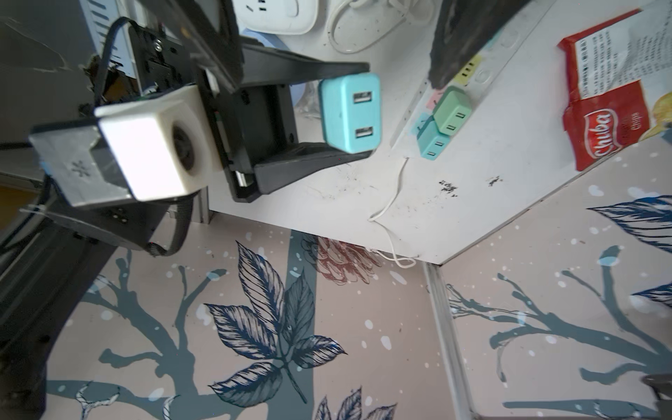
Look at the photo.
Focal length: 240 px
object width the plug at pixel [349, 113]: 1.5 inches.
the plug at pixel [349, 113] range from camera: 5.3 inches.
